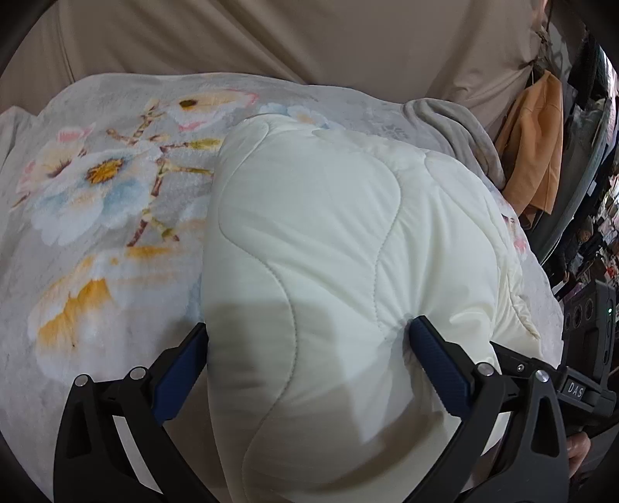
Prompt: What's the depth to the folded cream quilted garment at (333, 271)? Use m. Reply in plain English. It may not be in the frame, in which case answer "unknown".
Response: Relative to the camera, the folded cream quilted garment at (333, 271) sits at a depth of 0.106 metres.

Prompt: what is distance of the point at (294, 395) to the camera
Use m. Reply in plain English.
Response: The z-distance from the camera to the point at (294, 395) is 0.084 metres.

